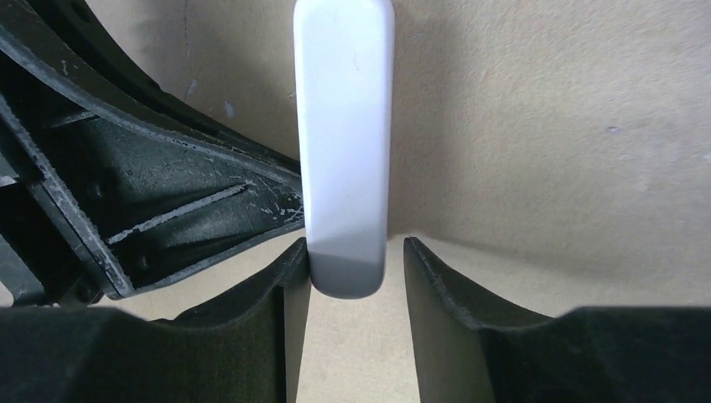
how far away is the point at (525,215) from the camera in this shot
The depth is 13.9 cm.

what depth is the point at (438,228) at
15.5 cm or so.

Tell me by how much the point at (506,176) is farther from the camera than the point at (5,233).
Looks like 3.3 cm.

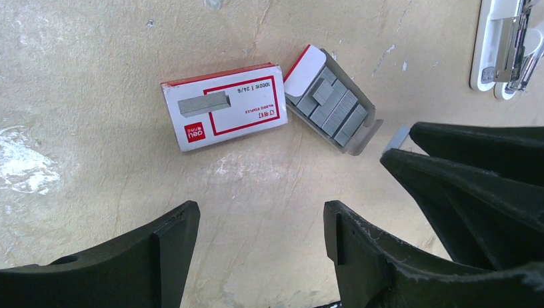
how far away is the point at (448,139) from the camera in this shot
The depth is 14.4 cm.

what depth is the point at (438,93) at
25.6 cm or so.

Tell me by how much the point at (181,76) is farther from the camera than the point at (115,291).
Looks like 9.5 cm.

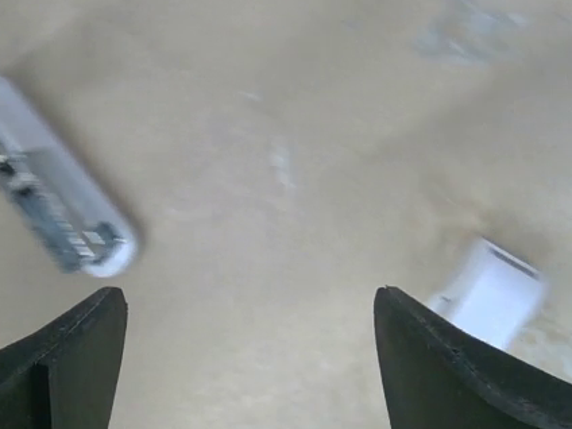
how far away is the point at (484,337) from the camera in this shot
The depth is 20.1 cm.

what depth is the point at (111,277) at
26.8 cm or so.

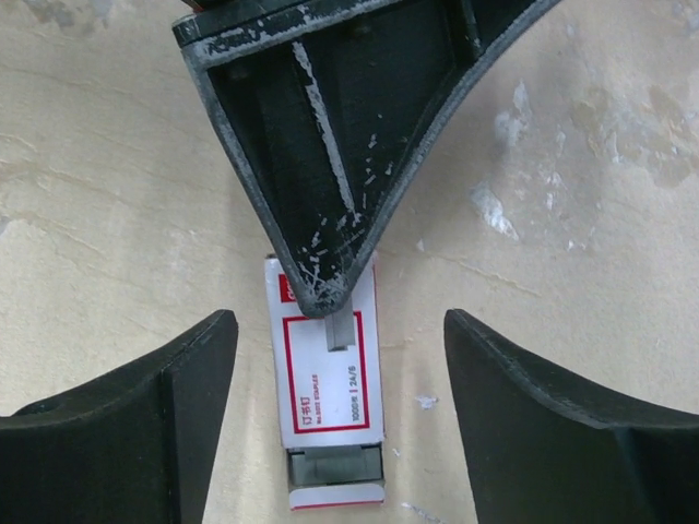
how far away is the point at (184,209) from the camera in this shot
The depth is 20.5 cm.

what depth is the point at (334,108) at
11.3 cm or so.

